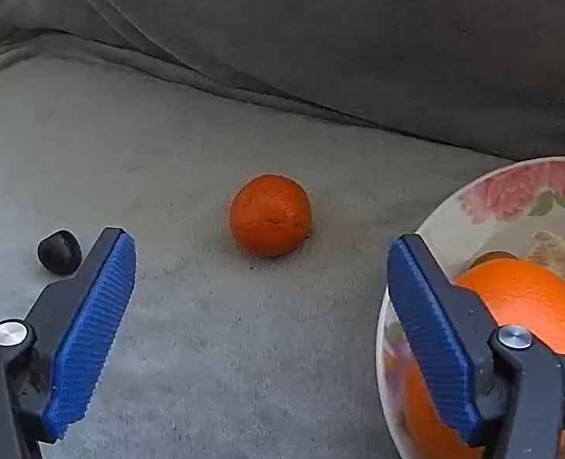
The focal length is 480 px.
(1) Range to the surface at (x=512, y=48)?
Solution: The depth of the surface at (x=512, y=48) is 201 millimetres.
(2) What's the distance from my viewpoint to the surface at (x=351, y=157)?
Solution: From the lens, the surface at (x=351, y=157) is about 274 millimetres away.
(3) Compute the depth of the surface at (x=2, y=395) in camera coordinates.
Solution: Seen from the camera, the surface at (x=2, y=395) lies at a depth of 63 millimetres.
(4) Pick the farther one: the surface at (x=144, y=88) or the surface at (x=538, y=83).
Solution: Ranking the surface at (x=144, y=88) and the surface at (x=538, y=83) by depth, the farther comes out as the surface at (x=144, y=88).
